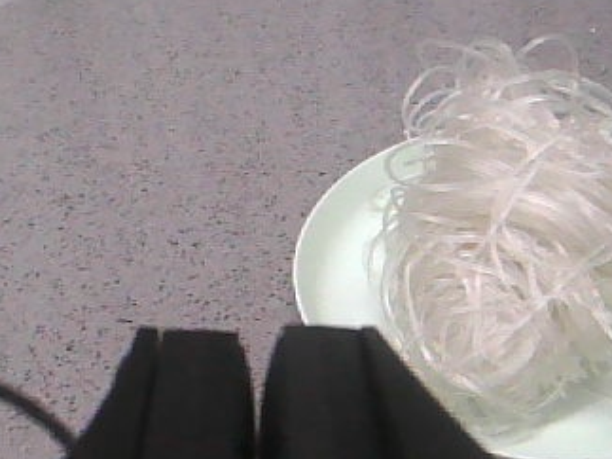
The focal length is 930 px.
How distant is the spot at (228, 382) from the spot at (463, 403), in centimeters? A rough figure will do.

21 cm

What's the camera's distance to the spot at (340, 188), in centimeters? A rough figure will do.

40 cm

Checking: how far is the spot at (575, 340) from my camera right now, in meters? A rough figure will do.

0.30 m

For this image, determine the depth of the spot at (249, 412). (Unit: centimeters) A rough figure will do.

10 cm

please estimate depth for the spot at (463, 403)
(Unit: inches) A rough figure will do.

12 in

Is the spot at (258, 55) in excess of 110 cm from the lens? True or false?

False

